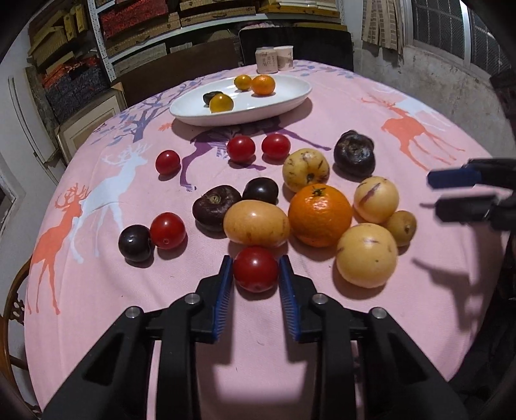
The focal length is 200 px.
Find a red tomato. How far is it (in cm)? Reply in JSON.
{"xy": [255, 267], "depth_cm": 11.0}
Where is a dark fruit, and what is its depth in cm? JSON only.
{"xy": [210, 207], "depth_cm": 15.3}
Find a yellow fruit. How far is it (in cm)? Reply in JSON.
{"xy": [366, 260], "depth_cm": 9.5}
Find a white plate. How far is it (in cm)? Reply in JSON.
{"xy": [189, 108], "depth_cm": 32.7}
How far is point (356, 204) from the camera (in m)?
0.143
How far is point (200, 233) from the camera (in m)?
0.163
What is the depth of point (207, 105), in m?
0.339
